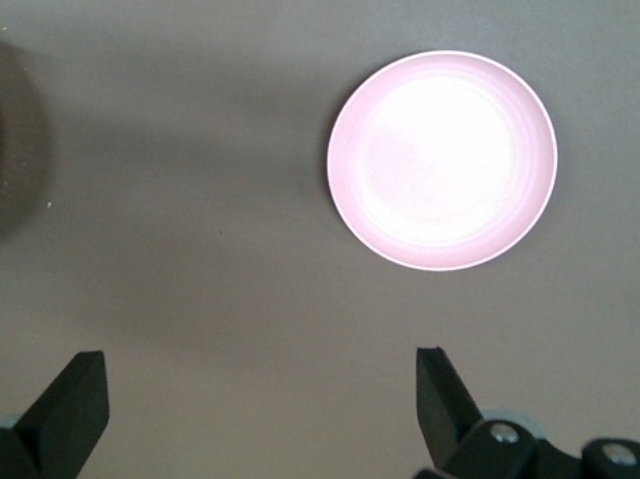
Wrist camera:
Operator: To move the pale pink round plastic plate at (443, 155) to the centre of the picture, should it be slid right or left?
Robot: left
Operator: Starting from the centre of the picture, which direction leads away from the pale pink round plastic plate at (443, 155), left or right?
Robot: left
